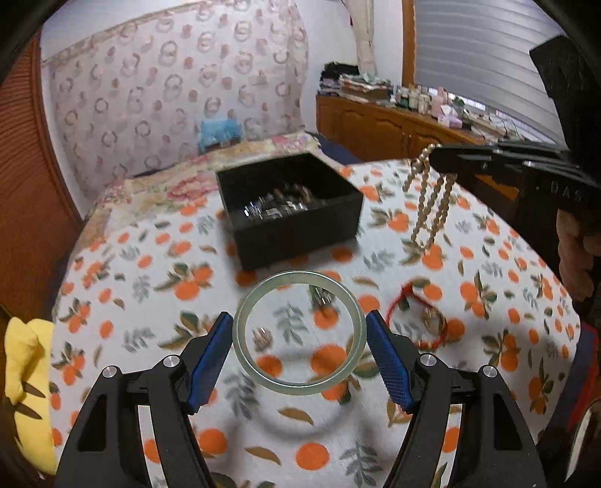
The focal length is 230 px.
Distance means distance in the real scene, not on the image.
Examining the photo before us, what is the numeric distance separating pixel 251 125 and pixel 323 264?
80.18 inches

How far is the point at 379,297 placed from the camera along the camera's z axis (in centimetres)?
19.7

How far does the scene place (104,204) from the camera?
860 mm

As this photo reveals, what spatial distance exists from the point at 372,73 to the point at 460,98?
0.882m

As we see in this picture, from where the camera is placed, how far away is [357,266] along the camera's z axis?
22.2cm

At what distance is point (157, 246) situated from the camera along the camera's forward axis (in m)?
0.248

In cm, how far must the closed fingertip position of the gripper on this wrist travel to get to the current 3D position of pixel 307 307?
6.2

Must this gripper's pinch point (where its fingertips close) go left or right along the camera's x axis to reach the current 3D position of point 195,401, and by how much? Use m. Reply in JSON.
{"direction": "left", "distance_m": 0.036}

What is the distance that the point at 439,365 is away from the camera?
6.8cm

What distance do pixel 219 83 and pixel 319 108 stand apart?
99.5 cm

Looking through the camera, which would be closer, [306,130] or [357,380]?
[357,380]

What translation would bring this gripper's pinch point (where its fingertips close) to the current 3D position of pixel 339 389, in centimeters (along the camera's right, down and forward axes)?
(2.8, 6.0, 1.2)

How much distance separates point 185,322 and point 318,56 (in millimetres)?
2425

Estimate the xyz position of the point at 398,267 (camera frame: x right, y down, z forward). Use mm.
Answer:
(100, 12, 220)

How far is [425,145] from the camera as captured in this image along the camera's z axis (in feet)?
3.787

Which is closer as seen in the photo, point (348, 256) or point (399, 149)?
point (348, 256)

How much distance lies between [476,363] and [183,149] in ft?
7.189

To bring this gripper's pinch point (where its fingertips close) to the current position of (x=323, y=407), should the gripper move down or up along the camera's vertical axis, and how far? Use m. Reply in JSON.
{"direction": "down", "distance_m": 0.069}

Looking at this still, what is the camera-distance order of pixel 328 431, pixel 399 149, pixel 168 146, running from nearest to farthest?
pixel 328 431
pixel 399 149
pixel 168 146

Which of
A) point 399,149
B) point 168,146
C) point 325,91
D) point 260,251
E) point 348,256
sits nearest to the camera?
point 260,251

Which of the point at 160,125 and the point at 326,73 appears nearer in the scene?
the point at 160,125

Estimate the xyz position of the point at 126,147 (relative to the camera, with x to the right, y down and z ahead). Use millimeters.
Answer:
(-1460, -907, 1373)

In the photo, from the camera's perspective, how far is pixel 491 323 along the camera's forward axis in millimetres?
165

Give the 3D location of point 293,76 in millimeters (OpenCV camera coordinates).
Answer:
(-57, -1623, 1632)

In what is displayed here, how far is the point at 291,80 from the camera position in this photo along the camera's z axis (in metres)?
1.654

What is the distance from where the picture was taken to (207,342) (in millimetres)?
88

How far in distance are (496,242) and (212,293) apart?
1.234 ft
